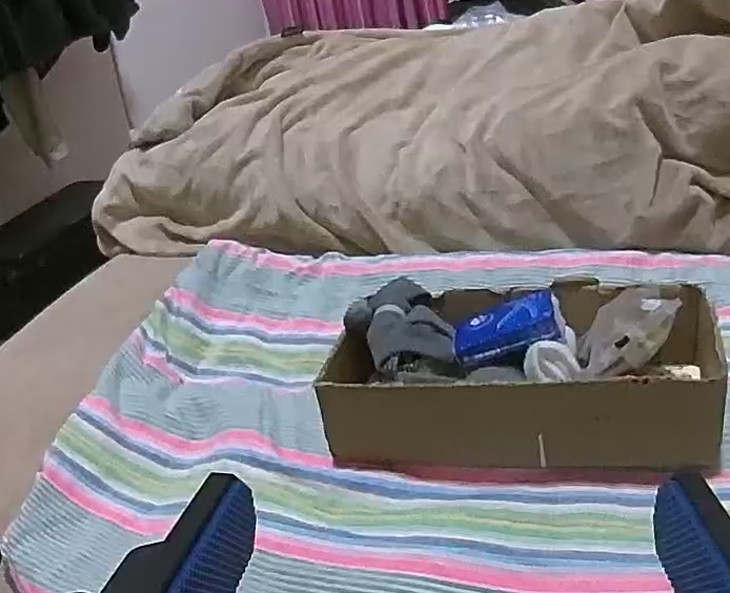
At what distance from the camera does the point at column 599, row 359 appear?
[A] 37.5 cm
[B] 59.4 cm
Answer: [A]
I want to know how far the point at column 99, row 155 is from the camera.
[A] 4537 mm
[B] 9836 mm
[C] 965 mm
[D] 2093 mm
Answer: [D]
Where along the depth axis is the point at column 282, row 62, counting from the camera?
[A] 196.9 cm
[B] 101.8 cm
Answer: [B]
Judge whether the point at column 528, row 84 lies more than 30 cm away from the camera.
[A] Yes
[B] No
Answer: [A]
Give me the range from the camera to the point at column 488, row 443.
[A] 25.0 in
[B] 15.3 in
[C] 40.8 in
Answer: [B]
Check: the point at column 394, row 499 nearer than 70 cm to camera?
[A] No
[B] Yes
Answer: [B]
